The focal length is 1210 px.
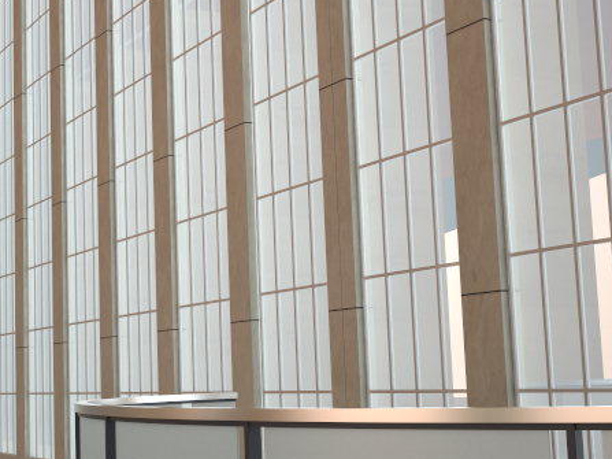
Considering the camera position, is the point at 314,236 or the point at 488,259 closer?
the point at 488,259

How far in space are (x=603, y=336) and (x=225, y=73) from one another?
33.9 feet

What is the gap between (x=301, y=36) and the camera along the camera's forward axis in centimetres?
2000

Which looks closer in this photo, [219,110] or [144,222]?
[219,110]

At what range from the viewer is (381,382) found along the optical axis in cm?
1781

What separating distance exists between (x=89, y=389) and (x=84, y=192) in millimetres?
4704

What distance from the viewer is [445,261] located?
16.6 meters

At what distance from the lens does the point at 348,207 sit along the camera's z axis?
18.4 metres

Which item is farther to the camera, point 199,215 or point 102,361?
point 102,361

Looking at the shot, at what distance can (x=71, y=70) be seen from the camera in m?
30.0

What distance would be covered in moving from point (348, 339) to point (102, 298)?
10393 mm

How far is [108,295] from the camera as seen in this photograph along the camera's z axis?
26944 mm

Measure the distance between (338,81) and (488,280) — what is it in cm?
468

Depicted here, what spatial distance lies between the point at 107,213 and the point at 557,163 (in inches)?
571

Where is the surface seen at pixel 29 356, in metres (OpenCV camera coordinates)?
(-7.46, 3.44, 32.28)

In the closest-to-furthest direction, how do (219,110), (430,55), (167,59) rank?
1. (430,55)
2. (219,110)
3. (167,59)

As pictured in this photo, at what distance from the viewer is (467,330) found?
1589cm

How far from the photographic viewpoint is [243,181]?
21438mm

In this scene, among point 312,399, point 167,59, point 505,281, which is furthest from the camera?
point 167,59

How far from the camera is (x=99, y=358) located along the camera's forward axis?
2776cm

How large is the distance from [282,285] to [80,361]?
10.1 m

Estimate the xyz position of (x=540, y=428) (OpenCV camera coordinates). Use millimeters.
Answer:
(1248, 1063, 6628)

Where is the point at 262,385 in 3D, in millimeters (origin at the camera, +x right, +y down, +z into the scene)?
(-764, 2681, 20877)
